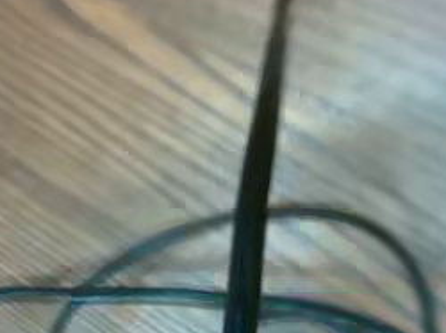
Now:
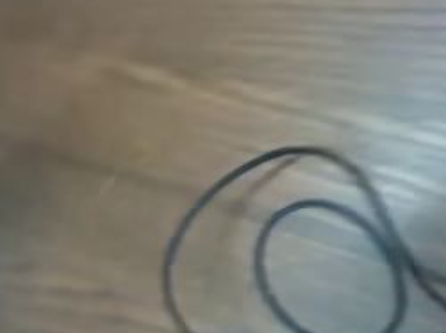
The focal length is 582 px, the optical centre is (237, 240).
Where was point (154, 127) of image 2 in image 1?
[82, 103]
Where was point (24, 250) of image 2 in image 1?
out of view
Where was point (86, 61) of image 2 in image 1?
out of view
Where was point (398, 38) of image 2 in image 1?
out of view
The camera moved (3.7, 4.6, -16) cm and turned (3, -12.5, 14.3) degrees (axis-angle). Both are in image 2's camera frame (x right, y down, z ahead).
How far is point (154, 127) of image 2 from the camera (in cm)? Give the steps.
In image 1: (82, 103)
Lens distortion: small
With the camera's turn undone = (82, 103) rotated by (-3, 12.5, -14.3) degrees = (188, 164)
Shift in y = 164 − 127 = 37 px
Pixels from centre = 164 − 240 = -76 px
Depth = (focal length × move down − pixels from centre × move ahead) / shift = (582 × 4.6 − (-76) × (-16)) / 37 = (2677.2 − 1216) / 37 = 1461.2 / 37 = 39.5 cm
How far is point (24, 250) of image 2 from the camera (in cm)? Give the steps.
In image 1: out of view, so can't triangulate
Estimated depth ≈ 45.7 cm
